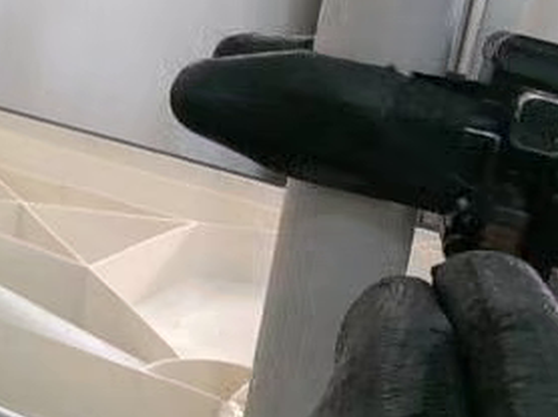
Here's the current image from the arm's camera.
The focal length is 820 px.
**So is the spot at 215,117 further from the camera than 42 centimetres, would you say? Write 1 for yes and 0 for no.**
0

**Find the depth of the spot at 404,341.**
Around 7.4 centimetres.

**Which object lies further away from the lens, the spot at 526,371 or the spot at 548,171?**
The spot at 548,171.

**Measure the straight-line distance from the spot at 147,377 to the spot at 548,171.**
Around 13.0 centimetres.

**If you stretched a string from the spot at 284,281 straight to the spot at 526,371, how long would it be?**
Around 15.0 centimetres.

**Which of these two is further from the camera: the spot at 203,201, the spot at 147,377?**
The spot at 203,201.

